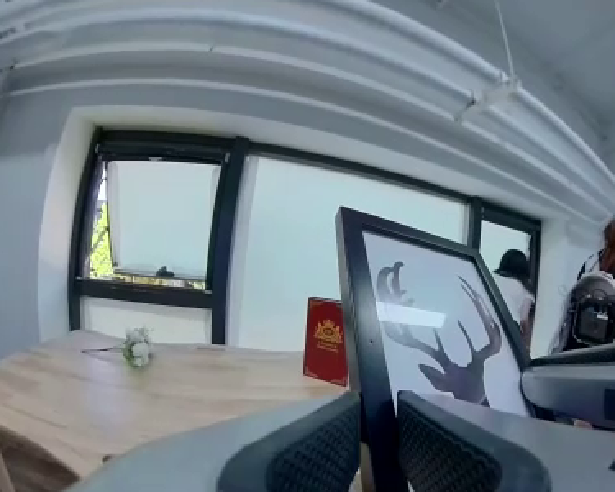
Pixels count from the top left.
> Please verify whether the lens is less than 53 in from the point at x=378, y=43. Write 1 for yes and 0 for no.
1
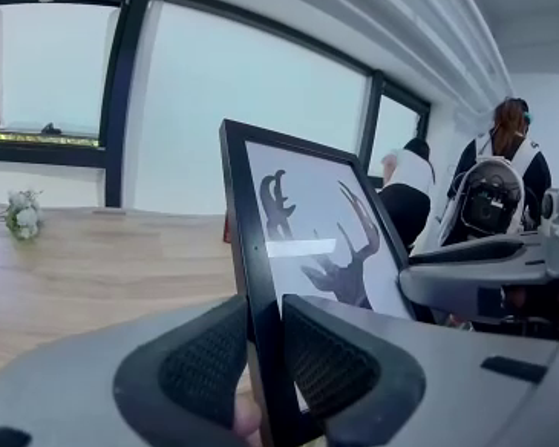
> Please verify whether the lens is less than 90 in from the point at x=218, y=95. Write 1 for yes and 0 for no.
1
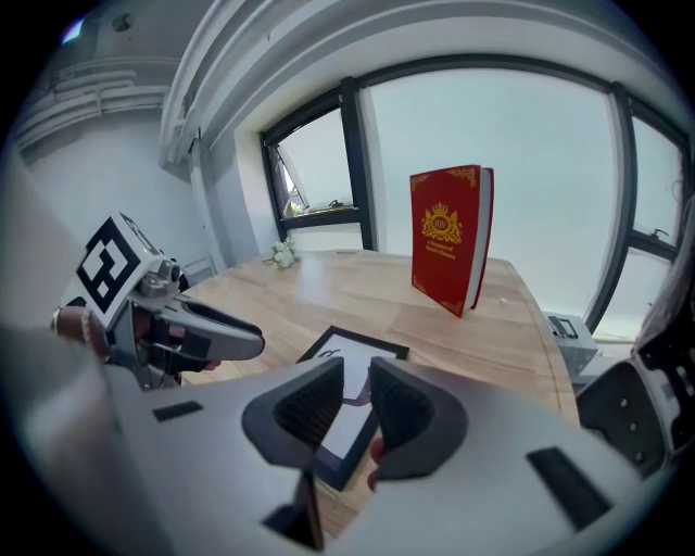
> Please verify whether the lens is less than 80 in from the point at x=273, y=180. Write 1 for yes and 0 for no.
1
